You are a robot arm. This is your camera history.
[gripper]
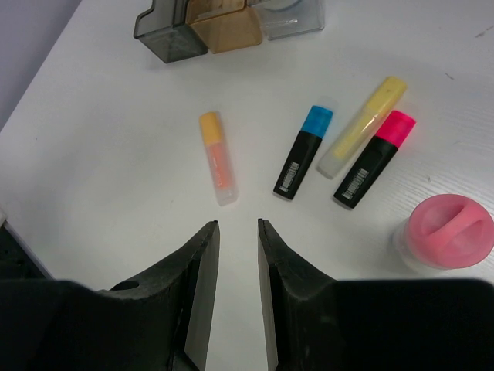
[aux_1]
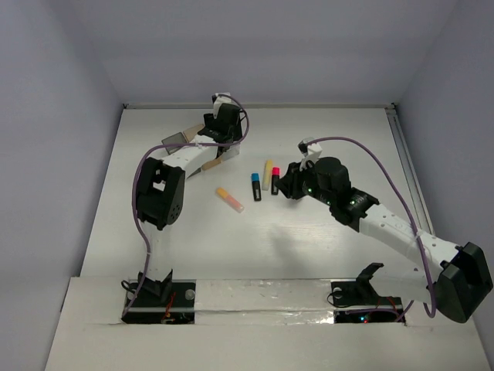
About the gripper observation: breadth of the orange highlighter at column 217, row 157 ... 0.025 metres
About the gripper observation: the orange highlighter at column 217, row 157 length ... 0.116 metres
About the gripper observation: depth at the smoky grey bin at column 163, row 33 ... 0.383 metres
